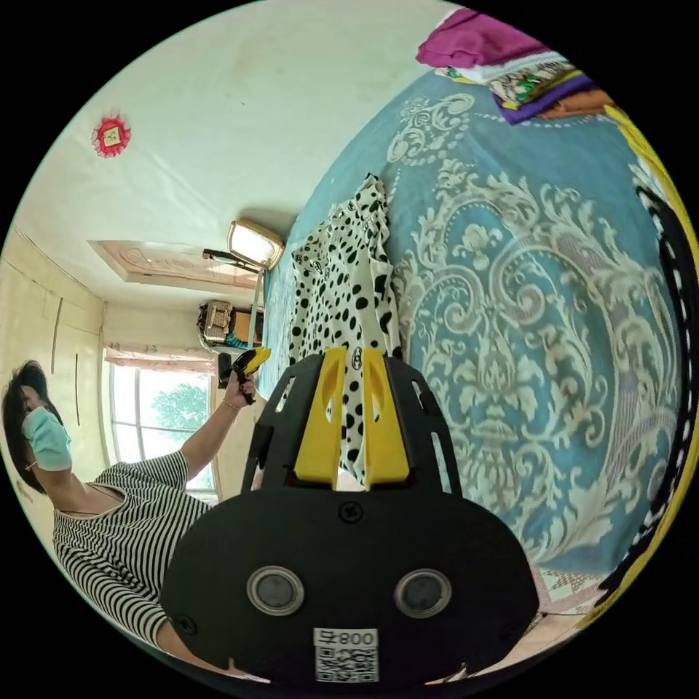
distance camera to point x=301, y=273	603mm.
distance camera to point x=404, y=269	282mm.
distance camera to point x=185, y=368	2590mm.
distance camera to point x=194, y=236	1000mm.
distance camera to point x=389, y=322	282mm.
distance camera to point x=361, y=223	380mm.
spatial distance point x=185, y=368 to point x=194, y=236	2456mm.
